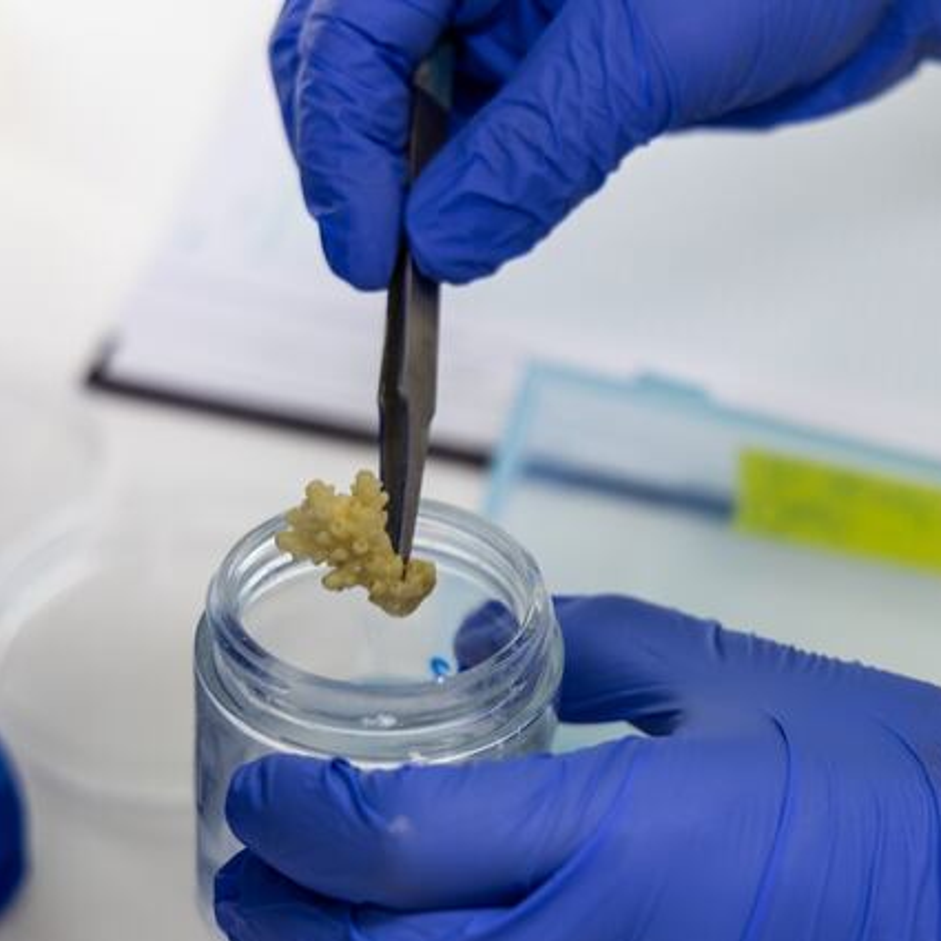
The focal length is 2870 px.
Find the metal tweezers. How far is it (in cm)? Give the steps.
Pixel: (410, 326)
Edge pixels: (397, 552), (437, 47)
Size in pixels = sqrt((437 - 397)^2 + (552 - 47)^2) = 507 px
Real size ≈ 8.9 cm
Depth = focal length * real size / size in pixels = 2870 * 8.9 / 507 = 50.4 cm
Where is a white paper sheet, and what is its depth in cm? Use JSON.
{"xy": [833, 273], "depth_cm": 72.2}
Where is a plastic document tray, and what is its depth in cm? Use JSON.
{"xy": [902, 563], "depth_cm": 65.2}
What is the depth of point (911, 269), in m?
0.726
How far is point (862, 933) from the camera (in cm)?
48.3
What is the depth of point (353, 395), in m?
0.688
